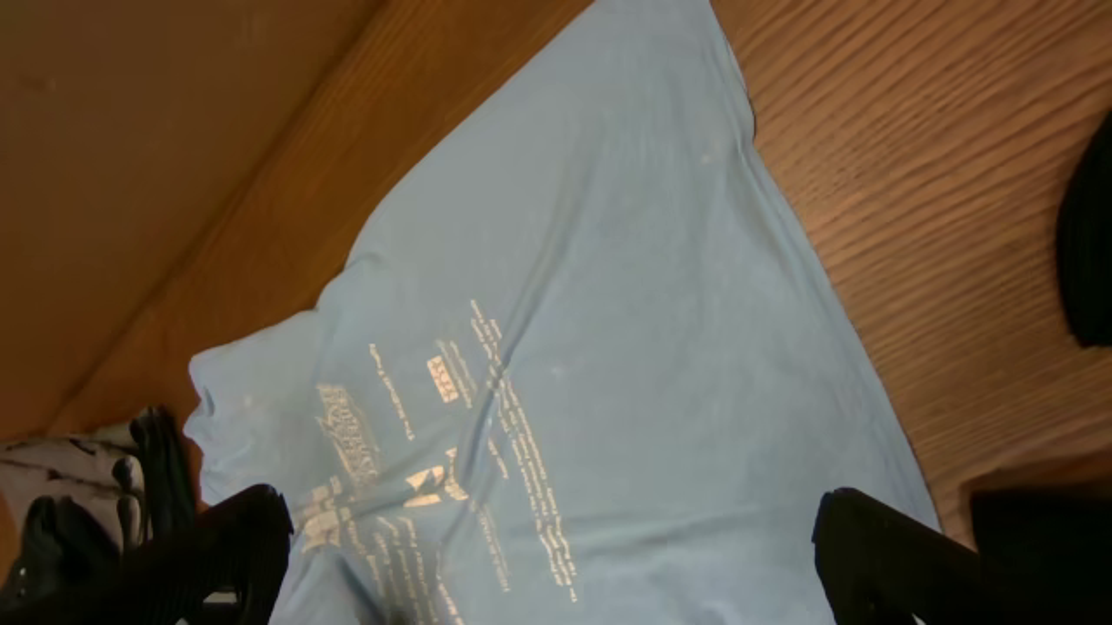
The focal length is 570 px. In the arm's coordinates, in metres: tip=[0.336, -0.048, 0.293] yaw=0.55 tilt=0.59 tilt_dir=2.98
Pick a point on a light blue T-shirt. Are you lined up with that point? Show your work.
Light blue T-shirt: pixel (553, 419)
Going straight down, the gripper lands at: (767, 343)
Error right in the image: about -0.156 m
Error up in the image: about -0.070 m
Image right, in the arm's axes = (cos(yaw), sin(yaw)) = (cos(0.55), sin(0.55)) = (0.853, 0.523)
Image up, in the arm's axes = (-sin(yaw), cos(yaw)) = (-0.523, 0.853)
Move = error right * image right + error up * image up = -0.156 * (0.853, 0.523) + (-0.070) * (-0.523, 0.853) = (-0.096, -0.141) m
Goal = tip + move = (0.336, -0.048) + (-0.096, -0.141) = (0.240, -0.189) m
Length of the move = sqrt((-0.096)^2 + (-0.141)^2) = 0.171 m
Lined up (within 0.02 m)? 0.171 >= 0.02, so no
